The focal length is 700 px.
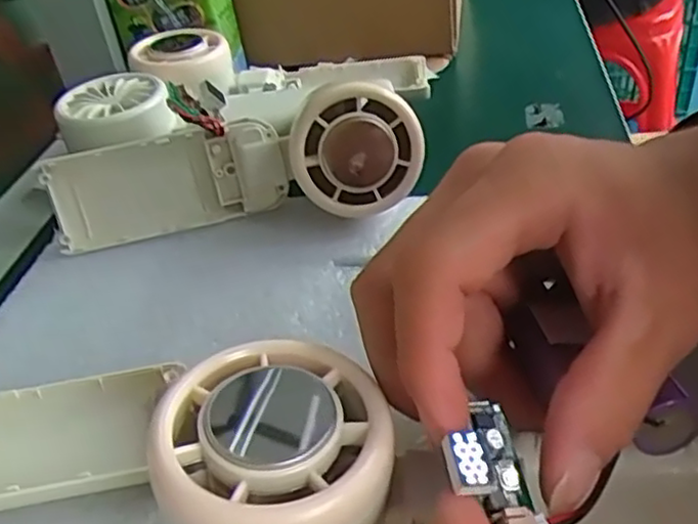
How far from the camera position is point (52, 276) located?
30.6cm

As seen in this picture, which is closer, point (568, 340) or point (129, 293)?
point (568, 340)

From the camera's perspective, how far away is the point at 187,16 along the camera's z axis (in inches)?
16.73

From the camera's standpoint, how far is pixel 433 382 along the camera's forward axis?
0.152m

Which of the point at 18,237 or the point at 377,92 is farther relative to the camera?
the point at 18,237

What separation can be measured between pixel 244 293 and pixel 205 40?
0.181m

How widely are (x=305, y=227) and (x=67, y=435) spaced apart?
12.9 cm

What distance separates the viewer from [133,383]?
0.772 feet

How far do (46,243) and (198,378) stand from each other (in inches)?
7.53

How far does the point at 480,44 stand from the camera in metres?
0.870

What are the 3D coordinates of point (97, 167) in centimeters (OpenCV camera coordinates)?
(-11.0, -4.1, 30.7)

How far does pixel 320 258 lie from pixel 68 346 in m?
0.105

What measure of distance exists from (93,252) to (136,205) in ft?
0.096

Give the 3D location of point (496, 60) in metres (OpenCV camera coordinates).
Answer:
(0.193, -0.262, 0.913)

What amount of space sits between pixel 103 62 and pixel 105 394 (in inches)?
11.63

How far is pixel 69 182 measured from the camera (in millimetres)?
308

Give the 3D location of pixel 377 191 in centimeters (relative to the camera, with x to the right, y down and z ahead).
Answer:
(1.2, -2.9, 29.4)

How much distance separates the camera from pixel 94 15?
426 mm

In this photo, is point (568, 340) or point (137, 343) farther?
point (137, 343)

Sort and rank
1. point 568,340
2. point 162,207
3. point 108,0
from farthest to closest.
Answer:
point 108,0, point 162,207, point 568,340

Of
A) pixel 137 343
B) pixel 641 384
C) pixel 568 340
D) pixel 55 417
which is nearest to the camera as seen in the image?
pixel 641 384

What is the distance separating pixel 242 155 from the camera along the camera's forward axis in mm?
306

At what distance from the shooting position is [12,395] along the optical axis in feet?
0.756
